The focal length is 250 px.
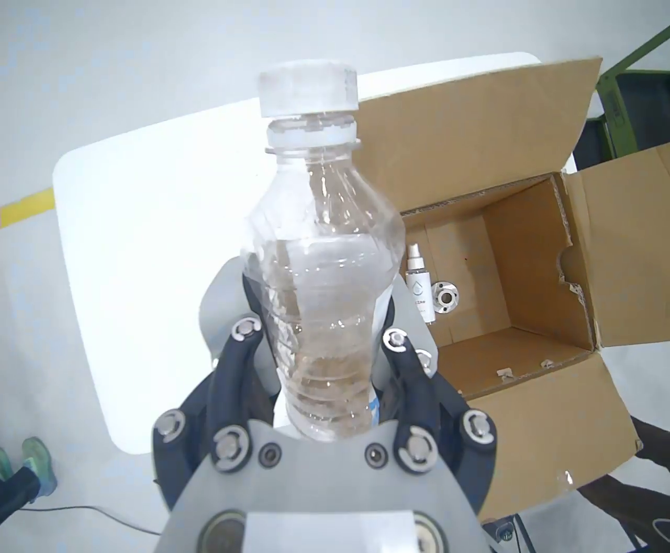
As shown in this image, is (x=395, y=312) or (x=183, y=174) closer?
(x=395, y=312)

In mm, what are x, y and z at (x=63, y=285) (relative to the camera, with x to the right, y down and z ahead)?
(-1151, 24, 1025)

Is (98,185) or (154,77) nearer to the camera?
(98,185)

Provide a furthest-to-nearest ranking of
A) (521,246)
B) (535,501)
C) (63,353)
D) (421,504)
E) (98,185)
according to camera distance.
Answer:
(63,353), (98,185), (521,246), (535,501), (421,504)

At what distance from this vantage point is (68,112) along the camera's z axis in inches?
40.25

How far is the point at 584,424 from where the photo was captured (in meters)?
0.263

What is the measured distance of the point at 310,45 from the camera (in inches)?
41.42

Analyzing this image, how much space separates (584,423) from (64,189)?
888 millimetres

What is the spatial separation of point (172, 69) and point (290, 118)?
146.2 centimetres

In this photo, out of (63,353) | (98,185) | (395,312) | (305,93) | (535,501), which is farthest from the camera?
(63,353)

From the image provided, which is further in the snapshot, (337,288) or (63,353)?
(63,353)

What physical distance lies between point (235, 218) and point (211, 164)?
10.8cm

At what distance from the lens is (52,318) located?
40.24 inches

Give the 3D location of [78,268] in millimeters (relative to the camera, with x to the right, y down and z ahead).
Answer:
(-466, -20, 445)

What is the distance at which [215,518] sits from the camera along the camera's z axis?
0.047 meters

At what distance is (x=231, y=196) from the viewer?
44.7cm

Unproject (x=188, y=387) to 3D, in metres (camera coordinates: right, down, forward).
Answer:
(-0.254, 0.200, 0.452)

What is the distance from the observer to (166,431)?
6.8 cm

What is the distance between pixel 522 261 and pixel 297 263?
1.436 ft

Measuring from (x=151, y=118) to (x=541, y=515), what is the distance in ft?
8.379

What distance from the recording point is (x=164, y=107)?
3.389ft

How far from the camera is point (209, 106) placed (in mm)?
1037

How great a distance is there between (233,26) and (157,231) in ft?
3.979
